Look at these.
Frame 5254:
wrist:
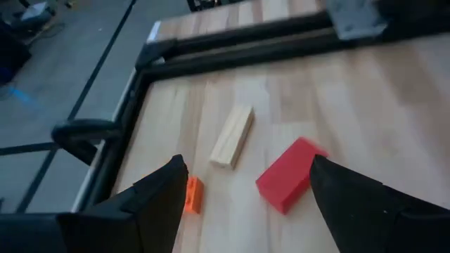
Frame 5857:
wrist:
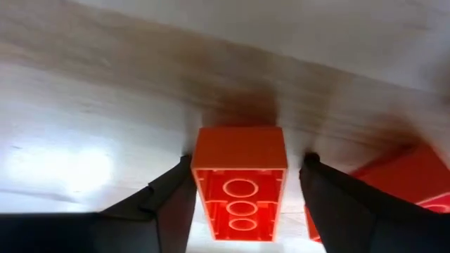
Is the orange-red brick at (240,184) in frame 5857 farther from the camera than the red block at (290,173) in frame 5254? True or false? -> false
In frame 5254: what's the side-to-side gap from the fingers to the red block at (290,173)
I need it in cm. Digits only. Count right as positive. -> 4.3
